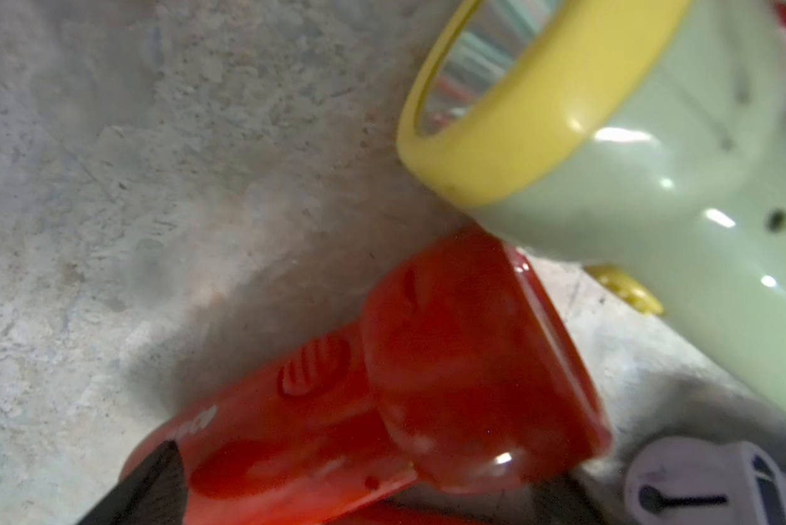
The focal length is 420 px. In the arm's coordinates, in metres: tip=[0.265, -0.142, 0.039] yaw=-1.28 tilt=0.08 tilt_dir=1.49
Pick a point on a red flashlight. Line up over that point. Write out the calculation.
Red flashlight: at (384, 405)
Where the gripper would land: (354, 455)
Gap right in the image ≈ 0.006 m
Gap up in the image ≈ 0.017 m
Image right, in the arm's axes = (cos(yaw), sin(yaw)) = (cos(-1.28), sin(-1.28)) = (0.287, -0.958)
Image up, in the arm's axes = (-sin(yaw), cos(yaw)) = (0.958, 0.287)
Move = gap right × image right + gap up × image up = 0.006 × (0.287, -0.958) + 0.017 × (0.958, 0.287) = (0.018, -0.001) m
Target = tip + move = (0.265, -0.142) + (0.018, -0.001) = (0.283, -0.143) m
Length of the move = √(0.018² + (-0.001)²) = 0.018 m
Lined up already (within 0.02 m)? 0.018 < 0.02, so yes
